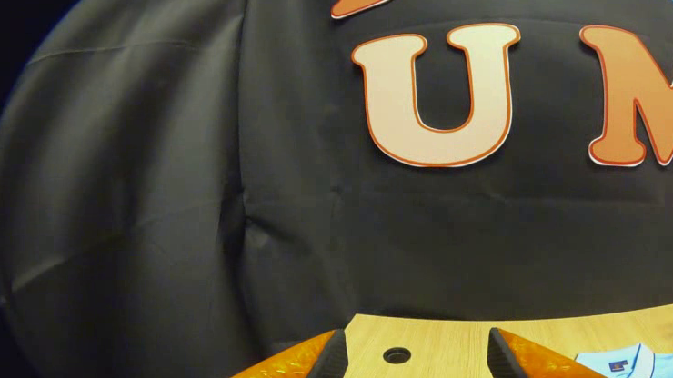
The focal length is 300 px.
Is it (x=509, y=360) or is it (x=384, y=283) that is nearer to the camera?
(x=509, y=360)

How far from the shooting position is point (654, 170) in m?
0.272

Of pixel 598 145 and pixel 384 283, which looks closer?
pixel 598 145

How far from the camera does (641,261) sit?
0.295 meters

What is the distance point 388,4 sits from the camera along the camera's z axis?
498 mm

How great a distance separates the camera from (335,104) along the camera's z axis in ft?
1.934

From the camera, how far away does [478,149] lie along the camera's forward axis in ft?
1.420

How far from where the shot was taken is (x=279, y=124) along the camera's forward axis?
2.121ft

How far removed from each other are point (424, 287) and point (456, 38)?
0.544 meters

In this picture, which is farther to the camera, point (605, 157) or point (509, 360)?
point (605, 157)

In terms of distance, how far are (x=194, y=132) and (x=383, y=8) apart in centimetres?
51.5

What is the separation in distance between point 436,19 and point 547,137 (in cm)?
32.8

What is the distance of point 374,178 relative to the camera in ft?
1.811

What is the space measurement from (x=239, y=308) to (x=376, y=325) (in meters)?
0.348

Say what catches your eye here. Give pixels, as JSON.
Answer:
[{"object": "shirt", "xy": [654, 373]}]

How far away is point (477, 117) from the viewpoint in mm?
427

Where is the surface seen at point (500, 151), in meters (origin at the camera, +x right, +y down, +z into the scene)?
(0.260, -0.077, 0.414)

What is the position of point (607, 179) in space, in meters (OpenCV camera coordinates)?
(0.437, -0.035, 0.324)
